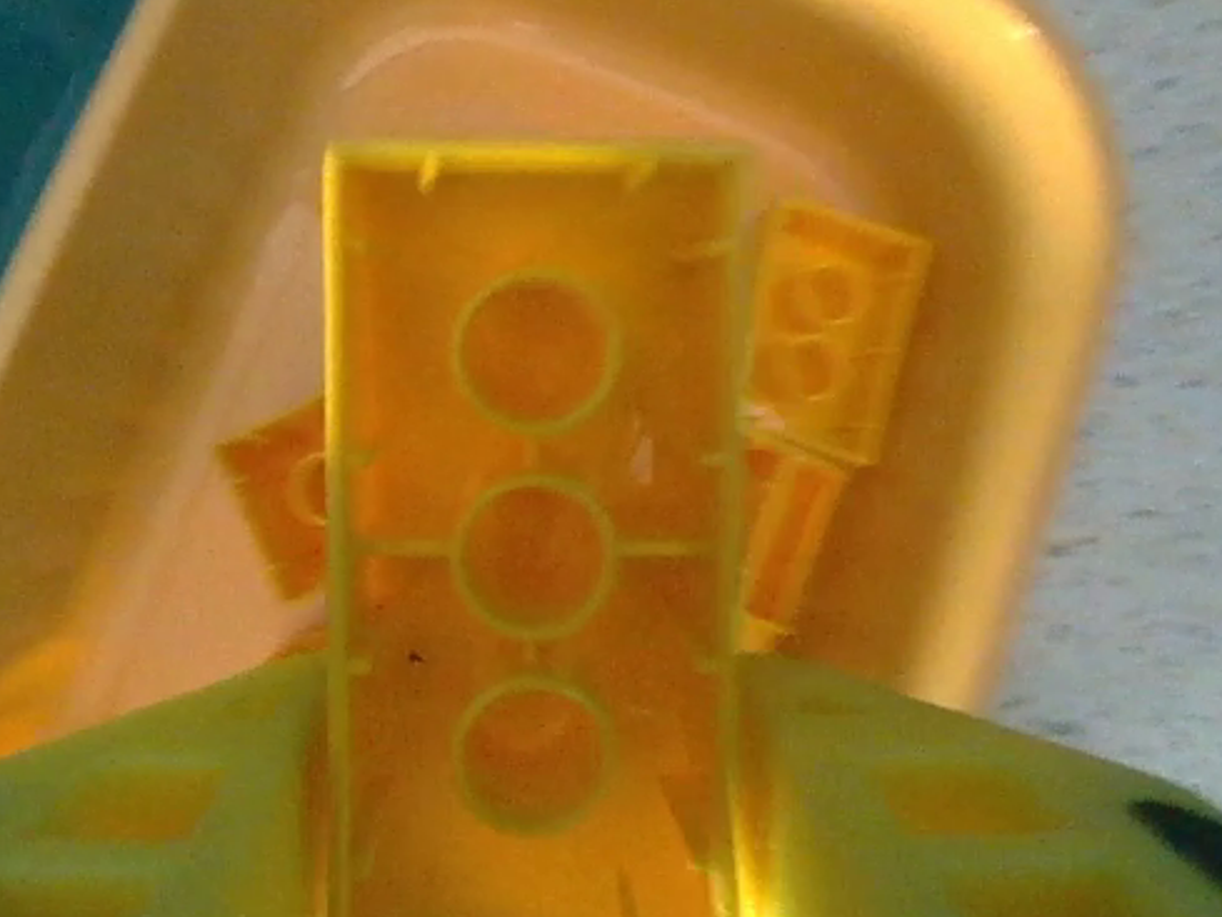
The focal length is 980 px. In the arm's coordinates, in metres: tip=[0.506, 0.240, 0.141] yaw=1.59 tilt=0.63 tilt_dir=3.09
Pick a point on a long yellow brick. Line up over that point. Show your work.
Long yellow brick: pixel (533, 458)
Where the gripper would land: (533, 703)
Offset right in the image ≈ 0.000 m
Offset up in the image ≈ 0.023 m
Image right, in the arm's axes = (cos(yaw), sin(yaw)) = (cos(1.59), sin(1.59)) = (-0.019, 1.000)
Image up, in the arm's axes = (-sin(yaw), cos(yaw)) = (-1.000, -0.019)
Move = offset right · image right + offset up · image up = 0.000 · (-0.019, 1.000) + 0.023 · (-1.000, -0.019) = (-0.023, 0.000) m
New position = tip + move = (0.506, 0.240) + (-0.023, 0.000) = (0.483, 0.240) m
Distance to move = √((-0.023)² + 0.000²) = 0.023 m
Lined up before moving (within 0.02 m)? 0.023 ≥ 0.02, so no
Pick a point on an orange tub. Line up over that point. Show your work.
Orange tub: pixel (541, 8)
Where the gripper would land: (533, 703)
Offset right in the image ≈ 0.008 m
Offset up in the image ≈ 0.127 m
Image right, in the arm's axes = (cos(yaw), sin(yaw)) = (cos(1.59), sin(1.59)) = (-0.019, 1.000)
Image up, in the arm's axes = (-sin(yaw), cos(yaw)) = (-1.000, -0.019)
Move = offset right · image right + offset up · image up = 0.008 · (-0.019, 1.000) + 0.127 · (-1.000, -0.019) = (-0.127, 0.006) m
New position = tip + move = (0.506, 0.240) + (-0.127, 0.006) = (0.379, 0.246) m
Distance to move = √((-0.127)² + 0.006²) = 0.127 m
Lined up before moving (within 0.02 m)? 0.127 ≥ 0.02, so no
